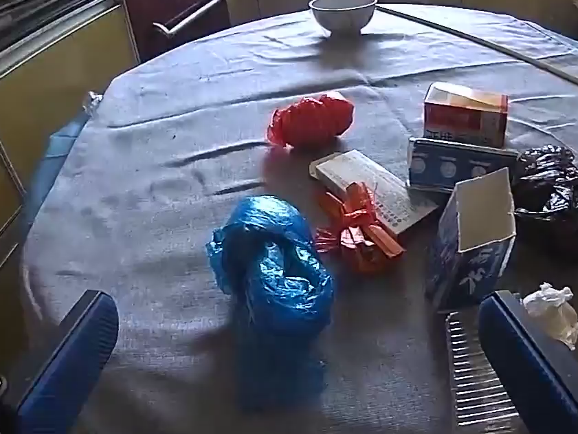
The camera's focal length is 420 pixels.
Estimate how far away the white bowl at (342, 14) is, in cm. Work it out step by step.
Actual size ≈ 10.0 cm
Edges: (313, 18), (373, 13)
Size in pixels = √((373 - 313)² + (18 - 13)²) = 60 px
Distance from the camera = focal length × actual size / size in pixels = 420 × 10.0 / 60 = 70.0 cm
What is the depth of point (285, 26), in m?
0.786
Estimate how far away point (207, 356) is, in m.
0.242
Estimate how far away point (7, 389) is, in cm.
6.1
